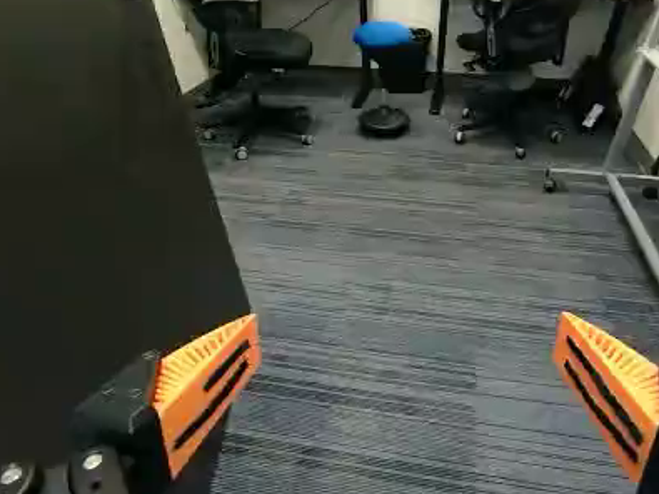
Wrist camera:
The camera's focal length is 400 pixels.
> How much distance separates the camera from the dark door seen at (7, 199)? In cm, please.
46.4
> Which is more close to camera, the spot at pixel (132, 211) or the blue-topped stool seen at (382, 34)?
spot at pixel (132, 211)
> Of the spot at pixel (52, 217) and the spot at pixel (484, 369), which is a longer way from the camera?
spot at pixel (484, 369)
> Depth estimate for the spot at pixel (172, 388), please. In cm, please.
14.1
